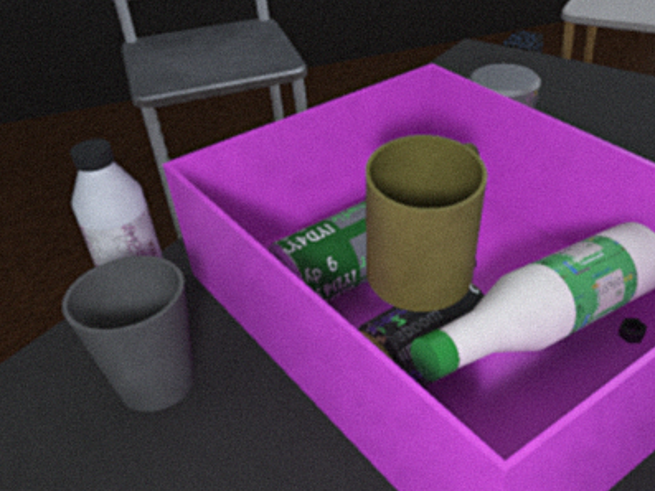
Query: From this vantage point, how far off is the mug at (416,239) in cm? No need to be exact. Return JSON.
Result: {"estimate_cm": 47}
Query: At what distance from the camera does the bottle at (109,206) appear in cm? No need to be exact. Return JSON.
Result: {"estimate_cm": 60}
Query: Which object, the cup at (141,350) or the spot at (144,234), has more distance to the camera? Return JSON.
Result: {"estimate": "spot at (144,234)"}
